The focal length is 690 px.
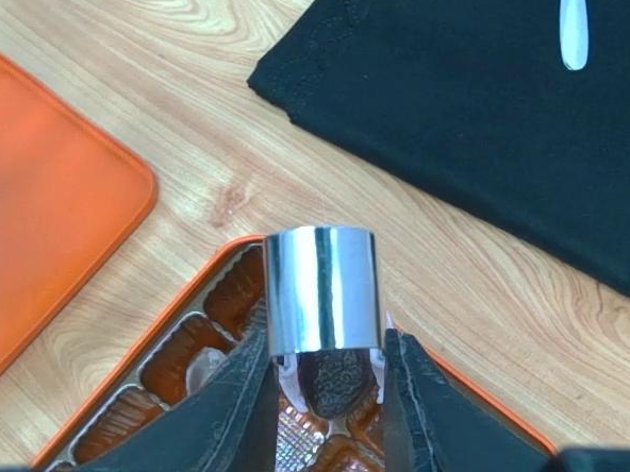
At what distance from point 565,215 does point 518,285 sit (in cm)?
4.4

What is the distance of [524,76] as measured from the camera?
1.290ft

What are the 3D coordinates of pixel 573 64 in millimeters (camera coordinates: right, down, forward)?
(147, -97, 392)

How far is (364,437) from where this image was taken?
31.8 cm

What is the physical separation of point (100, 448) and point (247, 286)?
3.91 inches

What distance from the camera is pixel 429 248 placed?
0.369m

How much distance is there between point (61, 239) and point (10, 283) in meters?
0.037

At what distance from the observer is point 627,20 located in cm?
40.0

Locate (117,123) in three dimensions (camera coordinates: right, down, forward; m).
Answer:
(-0.120, -0.068, 0.423)

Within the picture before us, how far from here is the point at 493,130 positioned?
38.1 cm

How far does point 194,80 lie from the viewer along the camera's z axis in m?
0.429

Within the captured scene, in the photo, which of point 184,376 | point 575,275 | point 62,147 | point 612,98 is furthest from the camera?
point 62,147

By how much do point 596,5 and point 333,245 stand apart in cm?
34.5

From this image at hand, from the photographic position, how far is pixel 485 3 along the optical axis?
1.366 feet

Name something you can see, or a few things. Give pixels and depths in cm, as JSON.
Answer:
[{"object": "box", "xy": [143, 344], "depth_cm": 30.9}]

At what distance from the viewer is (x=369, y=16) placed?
1.384ft

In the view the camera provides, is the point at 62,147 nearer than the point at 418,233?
No

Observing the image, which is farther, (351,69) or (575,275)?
(351,69)
